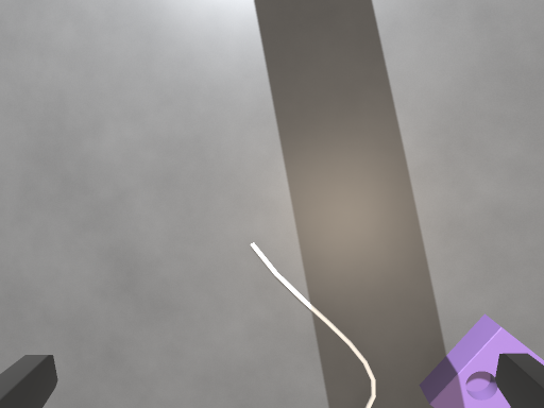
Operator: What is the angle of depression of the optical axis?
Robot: About 83 deg.
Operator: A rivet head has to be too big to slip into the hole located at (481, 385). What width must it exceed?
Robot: About 2.0 centimetres.
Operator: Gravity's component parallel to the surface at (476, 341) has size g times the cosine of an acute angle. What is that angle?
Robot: About 0 deg.
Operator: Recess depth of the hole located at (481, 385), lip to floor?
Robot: About 1.0 centimetres.
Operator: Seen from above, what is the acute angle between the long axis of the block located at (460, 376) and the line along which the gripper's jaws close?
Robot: About 52 deg.
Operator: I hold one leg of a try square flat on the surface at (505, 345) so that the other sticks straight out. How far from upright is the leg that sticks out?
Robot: About 0 deg.
